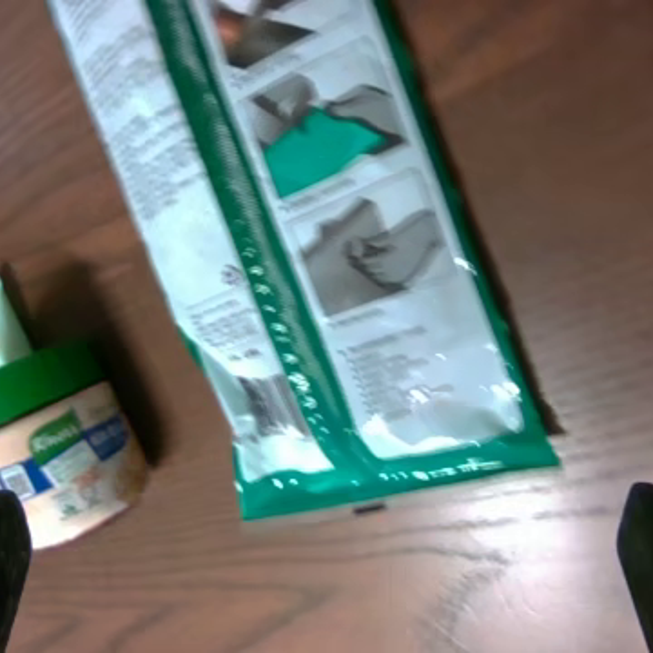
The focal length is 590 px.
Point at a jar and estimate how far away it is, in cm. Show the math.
Position in the image: (38, 410)
Edges: (14, 362), (94, 526)
Size in pixels = sqrt((94 - 14)**2 + (526 - 362)**2) = 182 px
True size ~ 8.1 cm
Distance = focal length * true size / size in pixels = 590 * 8.1 / 182 = 26.3 cm
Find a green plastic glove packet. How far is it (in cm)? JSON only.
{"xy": [260, 115], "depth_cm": 21.8}
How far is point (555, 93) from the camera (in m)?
0.190
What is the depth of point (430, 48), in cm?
20.2
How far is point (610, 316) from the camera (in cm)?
20.1
